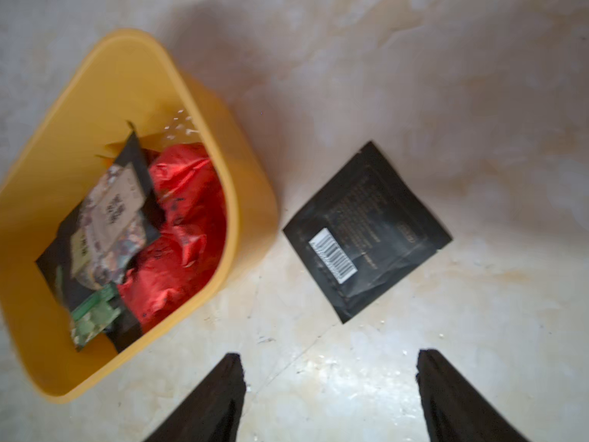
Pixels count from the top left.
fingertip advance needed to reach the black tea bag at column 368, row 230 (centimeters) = 9.2
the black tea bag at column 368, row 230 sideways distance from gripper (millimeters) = 27 right
